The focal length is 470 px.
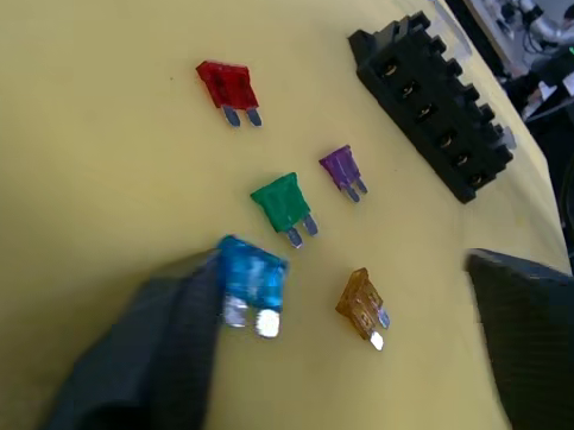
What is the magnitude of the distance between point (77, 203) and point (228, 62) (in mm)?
79

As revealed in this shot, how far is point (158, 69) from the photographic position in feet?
0.400

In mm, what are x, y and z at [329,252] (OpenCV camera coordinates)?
(13, 11, 141)

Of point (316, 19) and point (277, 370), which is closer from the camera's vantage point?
point (277, 370)

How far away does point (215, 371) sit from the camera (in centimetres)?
9.2

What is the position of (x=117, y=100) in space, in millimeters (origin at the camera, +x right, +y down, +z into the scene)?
(-39, -26, 107)

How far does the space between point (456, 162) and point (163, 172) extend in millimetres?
182

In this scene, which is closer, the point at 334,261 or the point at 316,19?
the point at 334,261

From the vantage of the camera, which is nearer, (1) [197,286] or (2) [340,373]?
(1) [197,286]

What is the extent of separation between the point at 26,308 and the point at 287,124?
0.345ft

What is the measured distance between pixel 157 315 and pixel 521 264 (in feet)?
0.212

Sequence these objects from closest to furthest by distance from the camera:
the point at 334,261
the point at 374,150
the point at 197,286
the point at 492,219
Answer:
the point at 197,286 → the point at 334,261 → the point at 374,150 → the point at 492,219

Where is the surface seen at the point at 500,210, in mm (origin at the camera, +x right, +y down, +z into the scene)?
(146, -3, 313)

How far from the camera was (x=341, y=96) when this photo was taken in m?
0.208

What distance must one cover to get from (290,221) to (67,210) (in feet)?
0.192

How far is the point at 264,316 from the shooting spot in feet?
0.318

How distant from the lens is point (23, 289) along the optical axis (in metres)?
0.074

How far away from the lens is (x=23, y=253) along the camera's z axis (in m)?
0.076

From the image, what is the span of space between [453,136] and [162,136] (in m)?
0.175

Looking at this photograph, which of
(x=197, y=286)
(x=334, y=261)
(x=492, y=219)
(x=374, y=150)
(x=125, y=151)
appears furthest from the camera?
(x=492, y=219)

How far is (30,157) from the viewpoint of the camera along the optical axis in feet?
0.278

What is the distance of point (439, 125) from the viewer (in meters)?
0.237

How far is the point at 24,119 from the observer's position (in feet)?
0.287
